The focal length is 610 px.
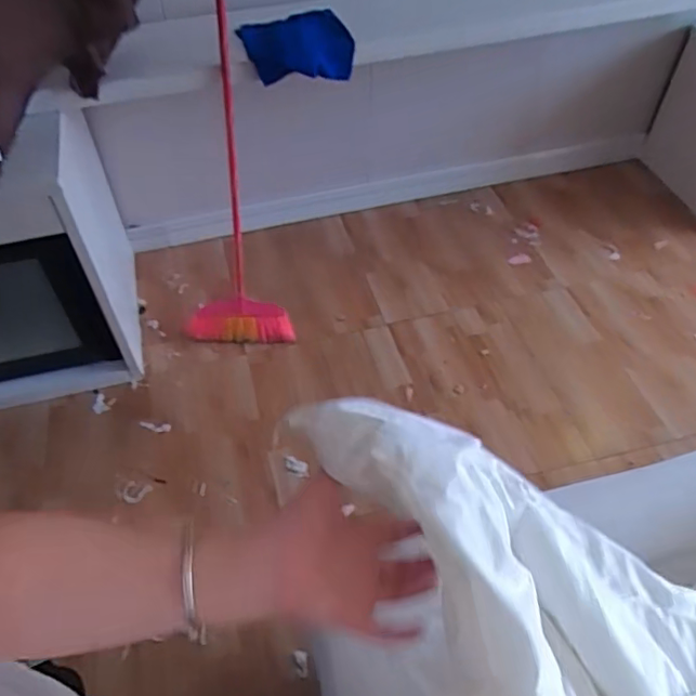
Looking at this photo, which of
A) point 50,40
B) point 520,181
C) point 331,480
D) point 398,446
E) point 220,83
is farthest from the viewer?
point 520,181

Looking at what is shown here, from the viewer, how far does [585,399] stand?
5.504ft

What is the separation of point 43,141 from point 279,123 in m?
0.602

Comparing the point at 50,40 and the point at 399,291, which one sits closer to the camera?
the point at 50,40

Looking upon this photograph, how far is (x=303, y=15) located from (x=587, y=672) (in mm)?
1460

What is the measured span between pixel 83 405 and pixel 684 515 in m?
1.451

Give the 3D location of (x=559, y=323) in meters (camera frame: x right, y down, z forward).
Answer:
(0.612, -0.072, 1.832)

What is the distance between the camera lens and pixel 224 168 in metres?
1.697

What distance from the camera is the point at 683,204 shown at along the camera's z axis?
213.0 cm

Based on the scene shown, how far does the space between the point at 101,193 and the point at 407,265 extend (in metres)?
0.937

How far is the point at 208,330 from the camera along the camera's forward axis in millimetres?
1783

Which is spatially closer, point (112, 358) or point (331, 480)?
point (331, 480)

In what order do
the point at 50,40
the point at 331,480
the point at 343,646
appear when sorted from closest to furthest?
the point at 331,480 → the point at 343,646 → the point at 50,40

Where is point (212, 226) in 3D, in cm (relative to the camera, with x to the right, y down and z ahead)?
(-45.9, -40.7, 201.5)

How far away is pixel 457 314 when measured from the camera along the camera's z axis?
185.9 centimetres

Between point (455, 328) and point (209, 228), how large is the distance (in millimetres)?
876

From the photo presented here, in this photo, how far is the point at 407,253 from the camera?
1983 millimetres

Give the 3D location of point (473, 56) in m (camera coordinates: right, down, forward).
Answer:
(0.312, -0.737, 1.580)

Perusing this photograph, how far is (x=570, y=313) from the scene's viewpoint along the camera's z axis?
1859mm

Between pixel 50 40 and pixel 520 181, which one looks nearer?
pixel 50 40

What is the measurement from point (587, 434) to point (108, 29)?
145.5cm

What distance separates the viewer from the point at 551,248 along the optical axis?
78.30 inches

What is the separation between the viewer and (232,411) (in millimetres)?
1612
